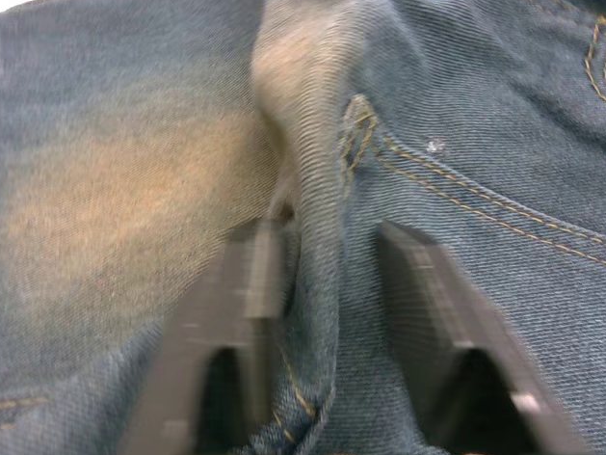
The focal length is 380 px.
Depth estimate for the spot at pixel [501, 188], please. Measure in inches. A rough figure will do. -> About 4 inches.
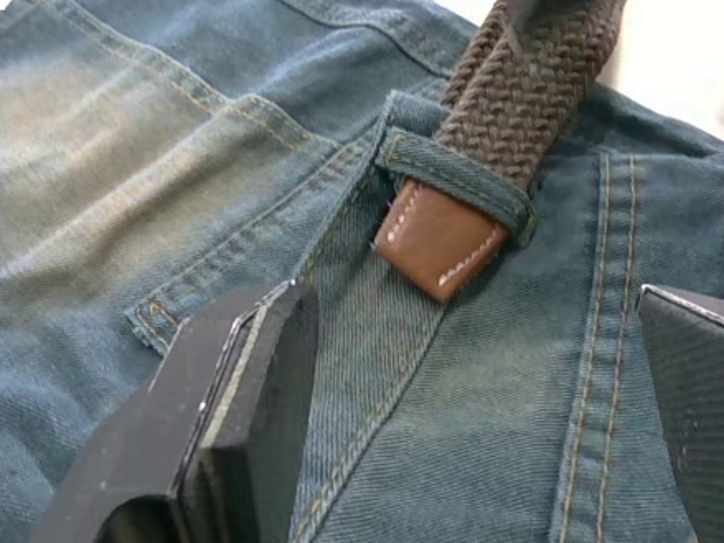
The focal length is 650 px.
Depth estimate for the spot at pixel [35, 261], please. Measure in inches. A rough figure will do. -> About 10 inches.
